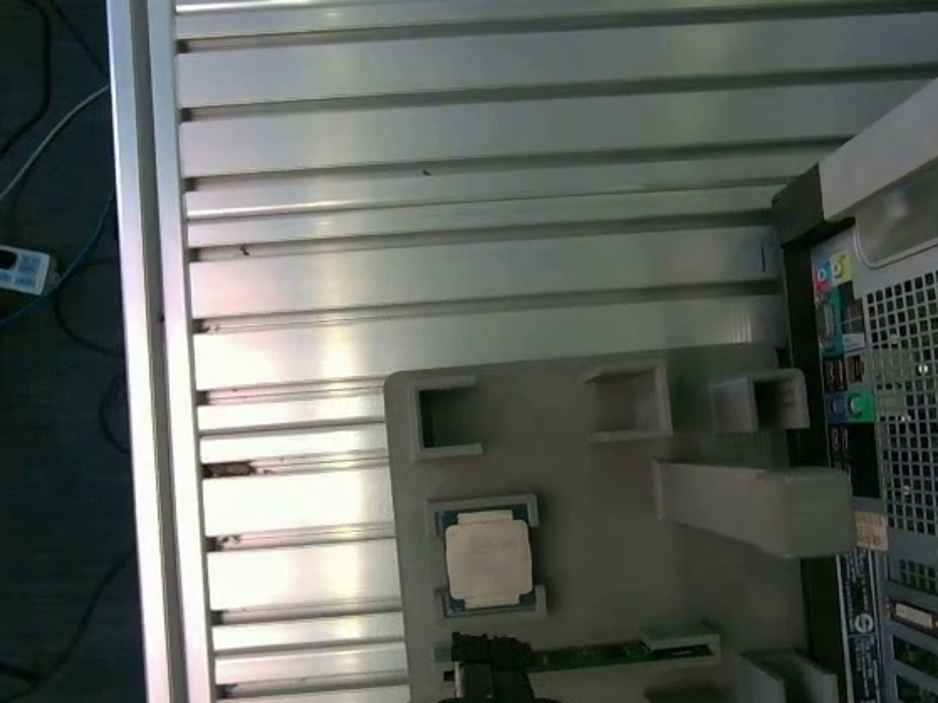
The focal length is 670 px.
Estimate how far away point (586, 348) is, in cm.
36.7
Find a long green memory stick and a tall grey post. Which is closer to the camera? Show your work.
Long green memory stick: pixel (603, 650), depth ≈ 35.0 cm
Tall grey post: pixel (752, 504), depth ≈ 23.9 cm
Compare the depths: 23.9 < 35.0
Closer to the camera: tall grey post
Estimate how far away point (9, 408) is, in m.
1.16
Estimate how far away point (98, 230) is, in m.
1.18
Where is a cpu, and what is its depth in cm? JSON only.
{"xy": [487, 559], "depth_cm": 34.0}
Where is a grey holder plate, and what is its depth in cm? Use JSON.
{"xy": [586, 470], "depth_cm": 35.8}
